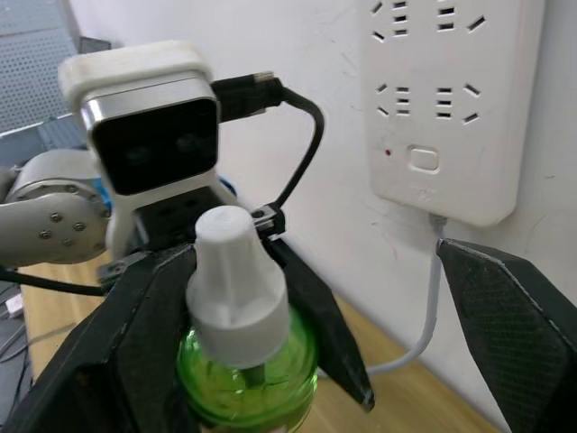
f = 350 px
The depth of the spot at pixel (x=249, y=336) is 9.2 cm.
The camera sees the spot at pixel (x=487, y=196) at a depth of 18.4 cm.
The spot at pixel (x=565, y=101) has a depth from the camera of 16.6 cm.
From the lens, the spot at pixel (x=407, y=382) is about 30.1 cm away.
